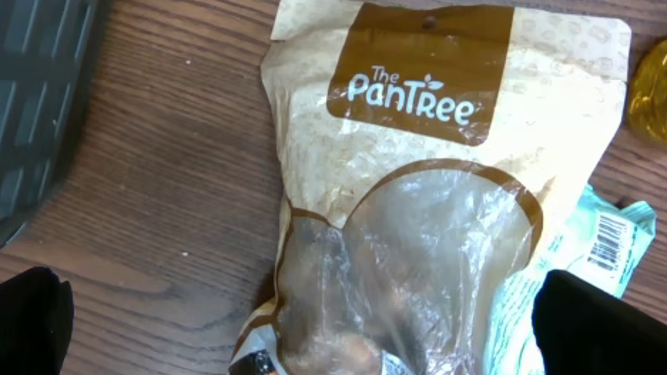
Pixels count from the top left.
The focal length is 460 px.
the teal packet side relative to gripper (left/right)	right
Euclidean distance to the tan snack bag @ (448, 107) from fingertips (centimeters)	12.9
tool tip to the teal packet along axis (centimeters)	10.0
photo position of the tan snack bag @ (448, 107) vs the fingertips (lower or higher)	higher
